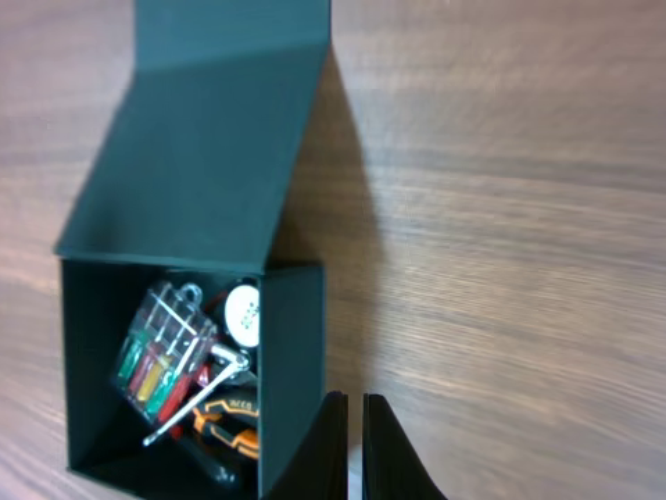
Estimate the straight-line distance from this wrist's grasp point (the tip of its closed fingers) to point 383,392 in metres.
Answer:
0.245

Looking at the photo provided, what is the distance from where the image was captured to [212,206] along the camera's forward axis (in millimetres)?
305

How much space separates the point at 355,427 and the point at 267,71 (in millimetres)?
275

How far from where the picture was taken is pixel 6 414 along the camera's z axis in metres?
0.553

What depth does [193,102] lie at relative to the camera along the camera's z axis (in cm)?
35.9

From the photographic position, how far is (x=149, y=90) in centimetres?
39.3

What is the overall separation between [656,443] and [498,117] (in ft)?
0.706

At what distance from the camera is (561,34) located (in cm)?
25.8

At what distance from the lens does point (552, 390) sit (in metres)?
0.274

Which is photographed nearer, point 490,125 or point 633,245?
point 633,245

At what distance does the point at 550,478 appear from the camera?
278 millimetres

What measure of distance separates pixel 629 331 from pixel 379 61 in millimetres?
235

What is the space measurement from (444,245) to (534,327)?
0.077m

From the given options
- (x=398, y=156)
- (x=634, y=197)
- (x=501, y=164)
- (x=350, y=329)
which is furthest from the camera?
(x=350, y=329)

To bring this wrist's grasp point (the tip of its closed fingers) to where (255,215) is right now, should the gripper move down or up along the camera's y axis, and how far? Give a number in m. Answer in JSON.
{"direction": "up", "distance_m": 0.056}

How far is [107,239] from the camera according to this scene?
33.8 cm

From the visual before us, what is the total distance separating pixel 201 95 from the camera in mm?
358

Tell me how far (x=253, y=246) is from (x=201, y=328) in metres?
0.115

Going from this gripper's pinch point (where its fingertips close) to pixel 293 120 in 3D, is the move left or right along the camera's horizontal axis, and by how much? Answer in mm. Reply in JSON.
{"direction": "left", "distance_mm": 31}

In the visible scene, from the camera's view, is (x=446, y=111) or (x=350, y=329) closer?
(x=446, y=111)

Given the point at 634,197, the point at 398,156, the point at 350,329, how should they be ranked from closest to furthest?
the point at 634,197
the point at 398,156
the point at 350,329

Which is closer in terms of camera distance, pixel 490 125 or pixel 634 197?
pixel 634 197

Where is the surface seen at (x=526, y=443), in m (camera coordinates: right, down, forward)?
(0.125, 0.125, 0.283)

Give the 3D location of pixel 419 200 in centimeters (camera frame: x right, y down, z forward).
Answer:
(5.9, -3.4, 30.5)

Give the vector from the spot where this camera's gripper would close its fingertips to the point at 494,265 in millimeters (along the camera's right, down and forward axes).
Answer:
(100, -24, 191)

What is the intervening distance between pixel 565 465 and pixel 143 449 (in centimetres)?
34.8

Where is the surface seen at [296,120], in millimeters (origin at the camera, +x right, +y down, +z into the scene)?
(-24, -87, 303)
